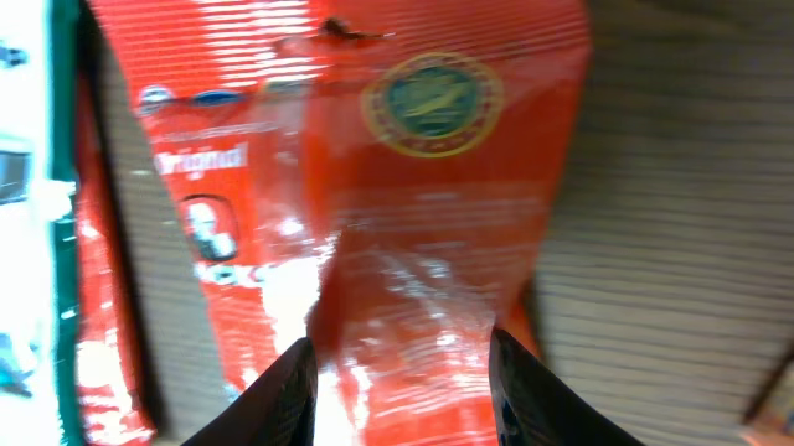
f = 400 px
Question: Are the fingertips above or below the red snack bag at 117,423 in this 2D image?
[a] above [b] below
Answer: a

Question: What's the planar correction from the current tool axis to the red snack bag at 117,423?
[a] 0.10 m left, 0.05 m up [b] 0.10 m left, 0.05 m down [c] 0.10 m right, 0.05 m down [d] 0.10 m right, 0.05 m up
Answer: b

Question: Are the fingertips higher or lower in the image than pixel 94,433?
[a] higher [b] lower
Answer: a

